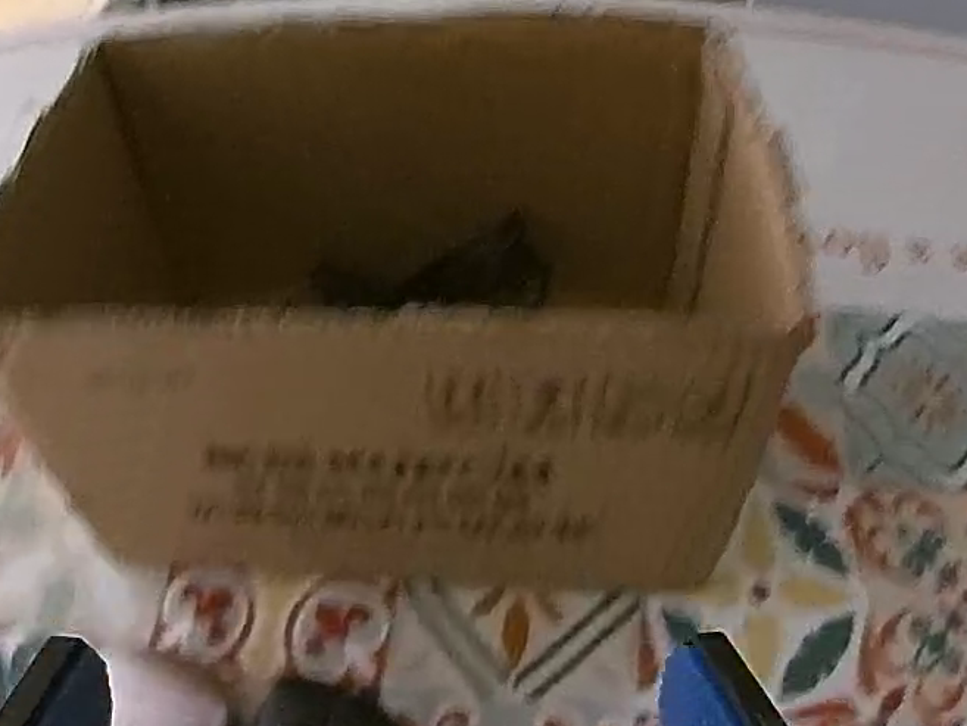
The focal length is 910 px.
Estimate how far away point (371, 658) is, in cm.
31.9
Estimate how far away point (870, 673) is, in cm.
28.8
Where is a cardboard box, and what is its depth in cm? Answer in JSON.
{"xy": [187, 439], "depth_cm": 26.0}
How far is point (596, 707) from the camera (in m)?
0.298
